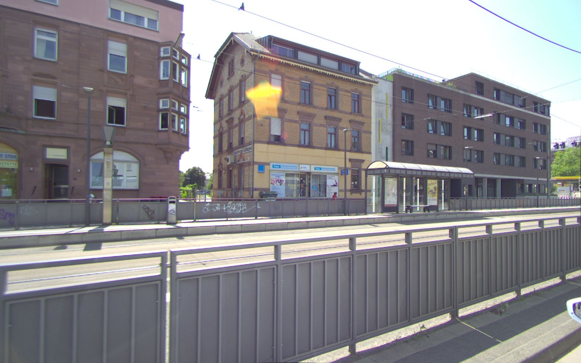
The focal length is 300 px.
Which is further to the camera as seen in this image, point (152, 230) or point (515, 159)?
point (515, 159)

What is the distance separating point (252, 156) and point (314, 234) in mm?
15606

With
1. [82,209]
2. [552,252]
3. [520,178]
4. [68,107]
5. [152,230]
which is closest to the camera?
[552,252]

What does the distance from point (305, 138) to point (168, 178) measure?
1265cm

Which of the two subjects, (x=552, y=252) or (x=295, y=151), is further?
(x=295, y=151)

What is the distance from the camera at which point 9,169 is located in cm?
1725

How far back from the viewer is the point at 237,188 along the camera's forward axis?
27.5 metres

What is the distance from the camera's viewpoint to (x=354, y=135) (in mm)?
33058

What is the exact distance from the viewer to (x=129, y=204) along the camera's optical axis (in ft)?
37.7

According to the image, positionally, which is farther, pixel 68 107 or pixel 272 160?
pixel 272 160

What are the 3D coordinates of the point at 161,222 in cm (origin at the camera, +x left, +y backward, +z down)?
(440, -1000, 124)

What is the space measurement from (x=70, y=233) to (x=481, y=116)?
48445mm

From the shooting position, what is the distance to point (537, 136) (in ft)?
168

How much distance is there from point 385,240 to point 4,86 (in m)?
21.8

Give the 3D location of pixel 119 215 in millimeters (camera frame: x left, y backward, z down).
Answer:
(6607, -11331, 1163)

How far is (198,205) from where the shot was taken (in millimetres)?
12819

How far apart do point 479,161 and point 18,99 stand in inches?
1929

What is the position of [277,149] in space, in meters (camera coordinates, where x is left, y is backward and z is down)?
(1.36, -25.79, -2.84)

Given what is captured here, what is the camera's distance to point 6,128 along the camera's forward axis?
1658cm

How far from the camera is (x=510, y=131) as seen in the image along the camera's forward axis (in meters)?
46.5

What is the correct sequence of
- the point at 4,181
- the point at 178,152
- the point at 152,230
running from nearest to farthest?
1. the point at 152,230
2. the point at 4,181
3. the point at 178,152

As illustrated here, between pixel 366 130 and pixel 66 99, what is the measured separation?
25171 millimetres

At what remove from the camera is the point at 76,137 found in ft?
60.6
